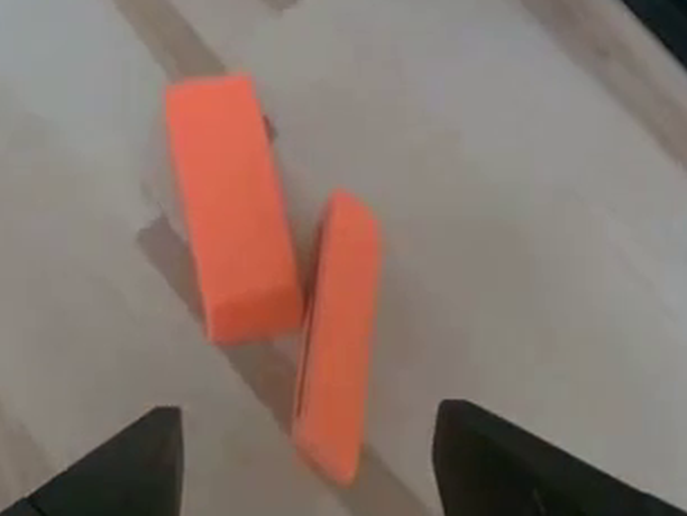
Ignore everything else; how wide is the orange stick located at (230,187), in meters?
0.021 meters
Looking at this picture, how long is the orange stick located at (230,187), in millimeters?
59 millimeters
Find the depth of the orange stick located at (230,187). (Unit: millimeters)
160 millimeters
